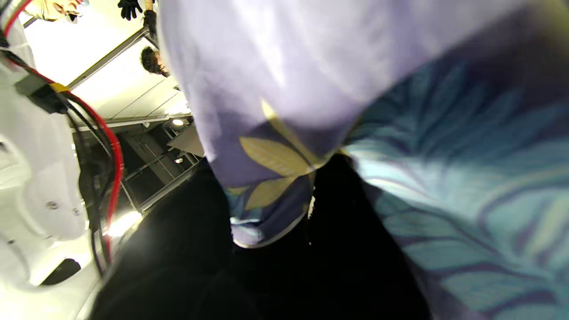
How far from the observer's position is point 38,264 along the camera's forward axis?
15.5cm

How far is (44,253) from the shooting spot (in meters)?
0.158

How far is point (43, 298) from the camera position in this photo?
0.506ft
